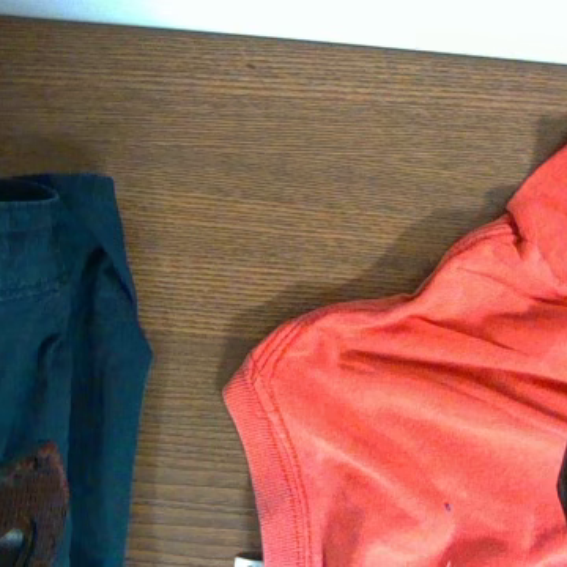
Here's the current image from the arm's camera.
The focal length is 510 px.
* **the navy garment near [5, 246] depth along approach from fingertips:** 10.4 centimeters
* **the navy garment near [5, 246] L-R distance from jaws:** left by 11.5 centimeters
